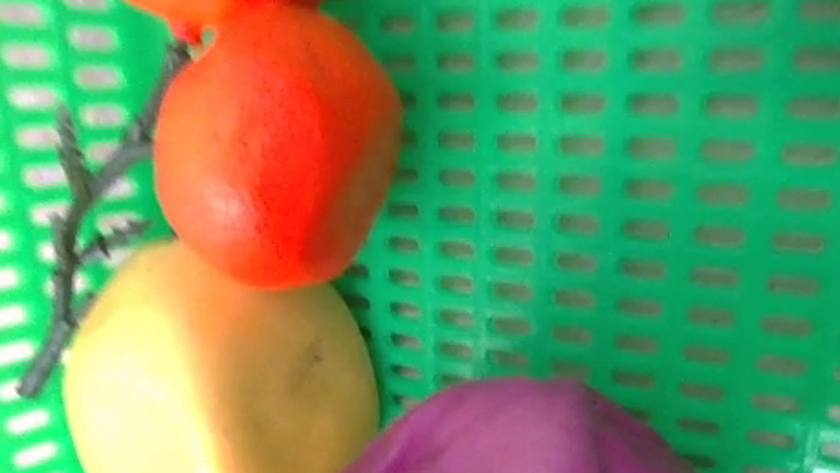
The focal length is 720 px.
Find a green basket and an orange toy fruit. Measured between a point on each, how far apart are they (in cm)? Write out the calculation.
Green basket: at (734, 175), depth ~ 11.1 cm
Orange toy fruit: at (277, 129), depth ~ 10.0 cm
Gap in the image plane ~ 6.7 cm
Depth gap = 11.1 - 10.0 = 1.1 cm
Straight-line distance = sqrt(gap in the image plane**2 + depth gap**2) = sqrt(6.7**2 + 1.1**2) = 6.8 cm
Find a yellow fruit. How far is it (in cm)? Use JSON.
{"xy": [221, 398], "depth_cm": 12.0}
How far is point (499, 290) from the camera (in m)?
0.134
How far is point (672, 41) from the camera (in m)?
0.109
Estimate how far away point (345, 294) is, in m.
0.149
